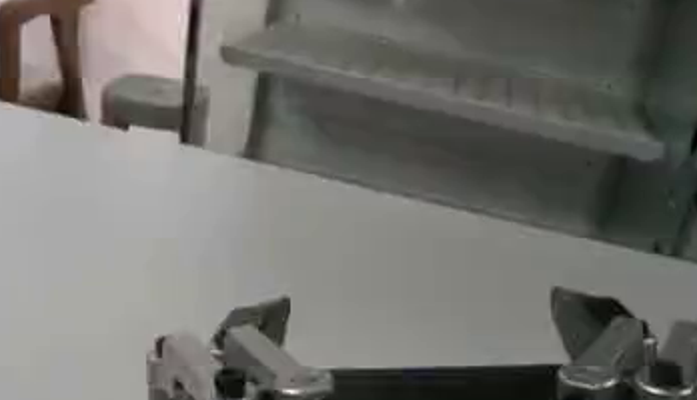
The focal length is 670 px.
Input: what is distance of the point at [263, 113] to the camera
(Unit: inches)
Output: 69 inches
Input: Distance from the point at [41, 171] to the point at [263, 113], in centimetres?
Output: 120 centimetres
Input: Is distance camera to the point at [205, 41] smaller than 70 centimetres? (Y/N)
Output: N
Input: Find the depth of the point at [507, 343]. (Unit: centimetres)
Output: 44 centimetres
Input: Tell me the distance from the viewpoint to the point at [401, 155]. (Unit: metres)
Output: 1.71 metres
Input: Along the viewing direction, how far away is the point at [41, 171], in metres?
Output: 0.57 metres
